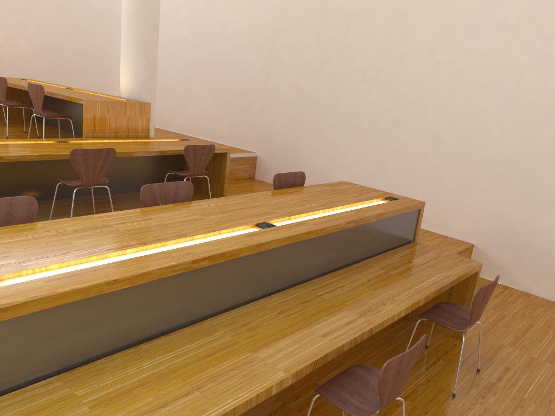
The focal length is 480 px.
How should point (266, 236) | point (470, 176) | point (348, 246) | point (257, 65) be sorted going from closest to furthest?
point (266, 236) → point (348, 246) → point (470, 176) → point (257, 65)

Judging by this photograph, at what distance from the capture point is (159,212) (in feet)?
8.66

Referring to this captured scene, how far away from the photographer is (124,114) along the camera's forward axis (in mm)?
5117

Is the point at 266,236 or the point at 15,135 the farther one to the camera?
the point at 15,135

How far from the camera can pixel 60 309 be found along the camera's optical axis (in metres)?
1.65

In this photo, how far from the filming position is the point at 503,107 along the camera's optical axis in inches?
180

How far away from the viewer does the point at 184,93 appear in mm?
7694

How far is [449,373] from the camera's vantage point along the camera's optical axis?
309 centimetres

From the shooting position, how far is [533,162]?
14.6ft

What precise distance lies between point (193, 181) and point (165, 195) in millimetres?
2822

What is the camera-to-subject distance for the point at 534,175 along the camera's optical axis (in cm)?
446

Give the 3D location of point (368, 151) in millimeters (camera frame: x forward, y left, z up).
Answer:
(5589, -1062, 659)

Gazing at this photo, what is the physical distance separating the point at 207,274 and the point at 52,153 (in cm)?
242

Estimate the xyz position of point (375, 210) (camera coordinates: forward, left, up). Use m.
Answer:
(3.24, -0.66, -0.02)

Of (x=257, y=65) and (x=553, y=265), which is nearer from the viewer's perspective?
(x=553, y=265)

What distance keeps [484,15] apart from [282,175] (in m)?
2.66

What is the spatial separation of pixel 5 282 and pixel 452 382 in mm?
2569

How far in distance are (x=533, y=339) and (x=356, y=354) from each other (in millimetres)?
1523

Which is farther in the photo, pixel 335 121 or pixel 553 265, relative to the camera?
pixel 335 121

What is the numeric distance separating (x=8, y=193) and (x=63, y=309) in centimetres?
326

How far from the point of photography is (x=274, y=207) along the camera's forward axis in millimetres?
3020

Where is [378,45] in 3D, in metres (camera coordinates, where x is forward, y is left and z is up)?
(5.36, -1.12, 1.82)

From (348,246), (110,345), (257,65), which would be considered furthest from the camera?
(257,65)
